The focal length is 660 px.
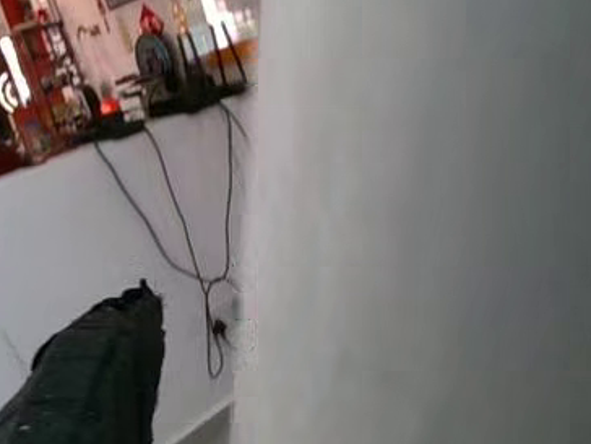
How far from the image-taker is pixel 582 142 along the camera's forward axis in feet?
0.108

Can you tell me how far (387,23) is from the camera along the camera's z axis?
33mm

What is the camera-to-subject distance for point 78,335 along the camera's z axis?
0.081 meters

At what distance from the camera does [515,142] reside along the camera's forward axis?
3.3cm

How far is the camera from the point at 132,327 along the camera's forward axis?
0.086 m

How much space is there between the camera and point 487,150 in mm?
33

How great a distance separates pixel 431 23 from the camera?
32 mm
